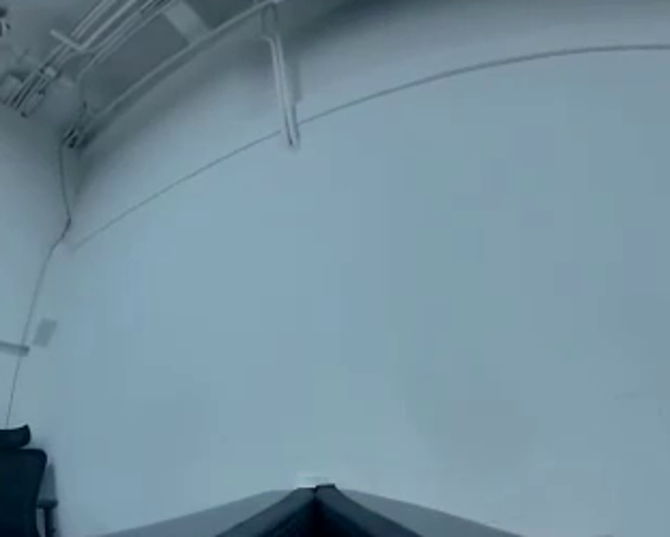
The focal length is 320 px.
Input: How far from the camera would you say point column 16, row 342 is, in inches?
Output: 53 inches
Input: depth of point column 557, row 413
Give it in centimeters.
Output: 59 centimeters
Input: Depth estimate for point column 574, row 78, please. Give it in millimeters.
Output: 887 millimeters
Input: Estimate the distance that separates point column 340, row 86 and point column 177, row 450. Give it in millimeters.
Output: 1454 millimeters
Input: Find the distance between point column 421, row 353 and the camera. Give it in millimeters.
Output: 751 millimeters
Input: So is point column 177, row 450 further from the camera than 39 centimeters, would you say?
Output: yep
